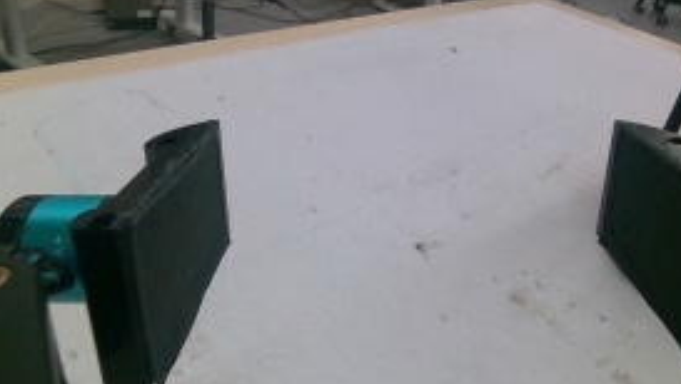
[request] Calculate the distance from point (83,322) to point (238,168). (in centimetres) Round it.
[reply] Close to 12 centimetres.
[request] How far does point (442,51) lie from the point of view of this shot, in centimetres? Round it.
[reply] The camera is 49 centimetres from point (442,51).
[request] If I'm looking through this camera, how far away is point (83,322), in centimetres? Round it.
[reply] Looks like 21 centimetres.
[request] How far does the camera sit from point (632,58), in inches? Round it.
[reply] Estimated at 21 inches.
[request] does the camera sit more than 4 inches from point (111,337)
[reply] no
